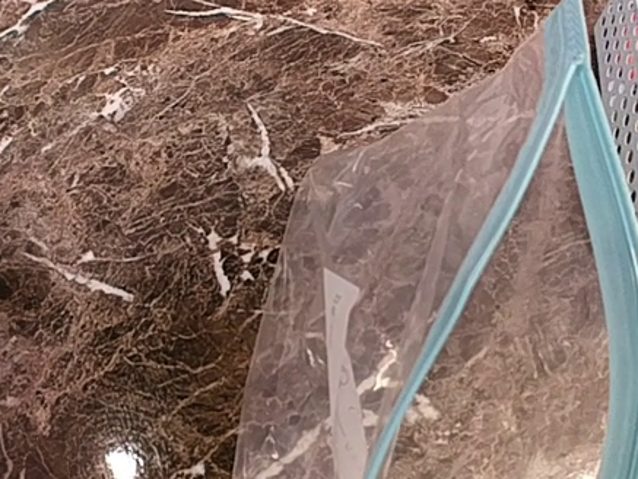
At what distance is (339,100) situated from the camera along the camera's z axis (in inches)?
12.76

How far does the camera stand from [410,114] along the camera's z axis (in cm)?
32.1

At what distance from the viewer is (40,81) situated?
0.332 meters

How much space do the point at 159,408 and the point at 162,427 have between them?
0.010m

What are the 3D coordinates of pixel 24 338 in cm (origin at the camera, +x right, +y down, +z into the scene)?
(-17.7, 5.6, 26.0)

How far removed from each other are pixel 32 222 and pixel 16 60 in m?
0.158

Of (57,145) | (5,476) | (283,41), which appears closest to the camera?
(5,476)

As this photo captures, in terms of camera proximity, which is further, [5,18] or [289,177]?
[5,18]

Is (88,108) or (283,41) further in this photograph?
(283,41)

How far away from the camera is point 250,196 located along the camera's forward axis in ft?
0.970

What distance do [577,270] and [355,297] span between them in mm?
142

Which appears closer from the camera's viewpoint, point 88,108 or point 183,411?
point 183,411

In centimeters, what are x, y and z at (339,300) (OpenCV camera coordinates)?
(1.1, 3.4, 27.8)

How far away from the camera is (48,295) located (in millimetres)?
270

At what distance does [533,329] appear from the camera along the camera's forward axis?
0.909ft

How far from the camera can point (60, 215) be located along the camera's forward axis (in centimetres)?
29.0

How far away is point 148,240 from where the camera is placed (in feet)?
0.932

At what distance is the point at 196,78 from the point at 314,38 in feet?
0.292

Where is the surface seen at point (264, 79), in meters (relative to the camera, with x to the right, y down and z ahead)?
(-0.037, -0.109, 0.329)

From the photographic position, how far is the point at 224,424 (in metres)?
0.246

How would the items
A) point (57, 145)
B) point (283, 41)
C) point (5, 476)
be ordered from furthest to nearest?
1. point (283, 41)
2. point (57, 145)
3. point (5, 476)

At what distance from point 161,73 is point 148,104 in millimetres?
28

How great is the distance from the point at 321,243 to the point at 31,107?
24.1 centimetres
